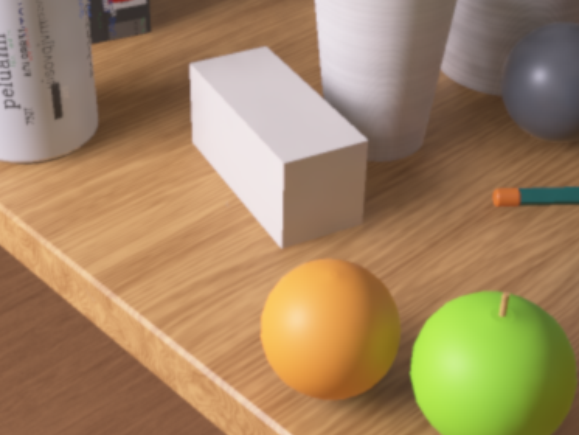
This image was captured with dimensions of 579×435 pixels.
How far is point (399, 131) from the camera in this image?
584 millimetres

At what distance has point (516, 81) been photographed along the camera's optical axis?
1.923 ft

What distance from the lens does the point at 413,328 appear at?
486 millimetres

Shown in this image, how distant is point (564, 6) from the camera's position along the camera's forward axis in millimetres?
625

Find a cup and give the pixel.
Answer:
(384,31)

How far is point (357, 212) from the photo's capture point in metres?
0.542

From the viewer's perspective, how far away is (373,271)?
1.699 feet

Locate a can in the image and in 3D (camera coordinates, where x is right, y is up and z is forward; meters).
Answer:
(19,42), at (-0.136, 0.088, 0.539)

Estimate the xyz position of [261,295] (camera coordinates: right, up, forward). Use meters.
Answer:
(-0.013, -0.036, 0.501)

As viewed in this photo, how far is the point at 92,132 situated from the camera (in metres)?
0.601

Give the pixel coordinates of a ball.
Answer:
[331,330]

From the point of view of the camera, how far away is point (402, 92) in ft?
1.856
